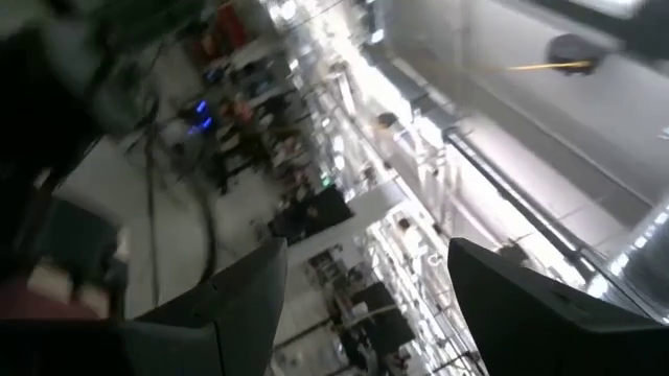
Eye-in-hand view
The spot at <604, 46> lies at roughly 1.14m from the camera.
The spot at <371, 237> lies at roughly 5.27m from the camera.
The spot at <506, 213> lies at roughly 3.42m from the camera.
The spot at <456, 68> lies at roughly 3.31m from the camera.
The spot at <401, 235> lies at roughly 4.82m from the camera.
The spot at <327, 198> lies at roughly 5.59m from the camera.
